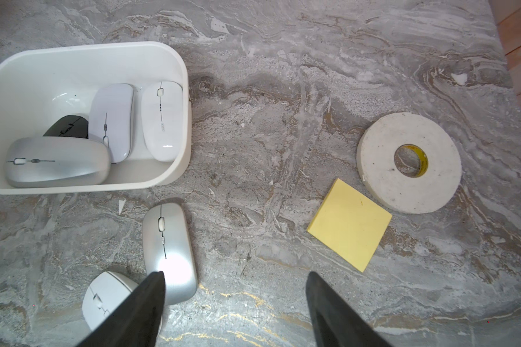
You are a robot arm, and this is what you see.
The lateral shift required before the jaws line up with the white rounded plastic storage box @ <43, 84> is 26.9 centimeters left.
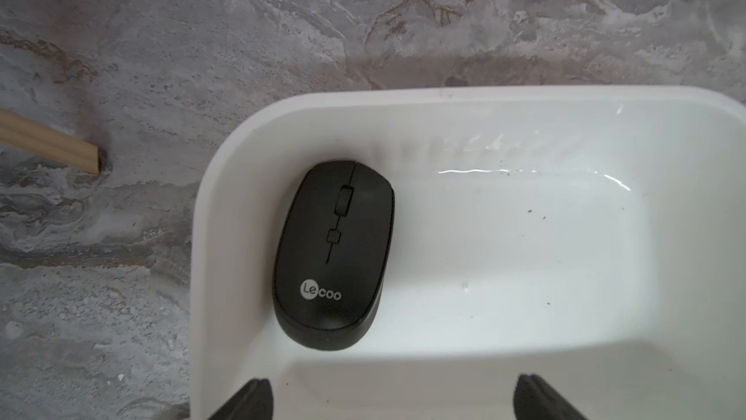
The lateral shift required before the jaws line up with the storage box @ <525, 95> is 5.3 centimeters right.
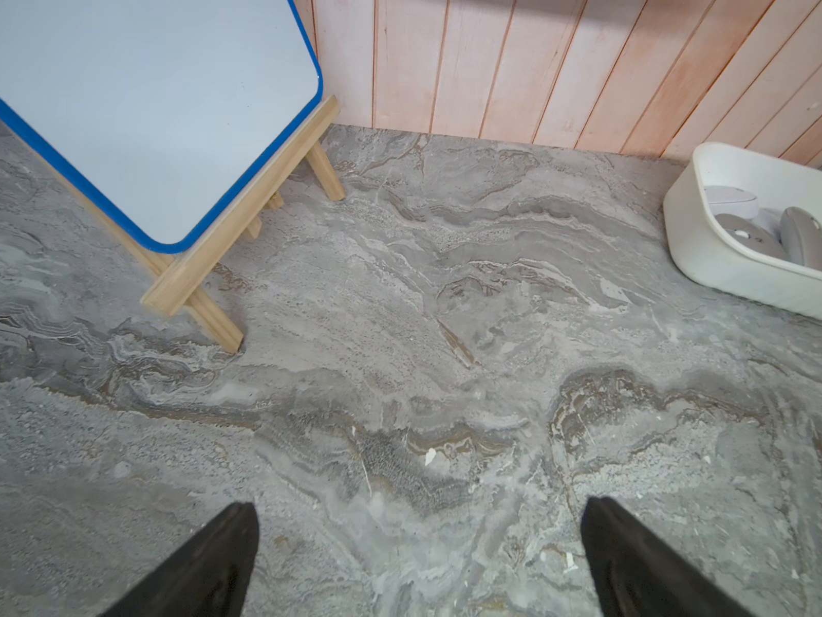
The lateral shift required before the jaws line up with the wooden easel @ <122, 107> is 16.0 centimeters left.
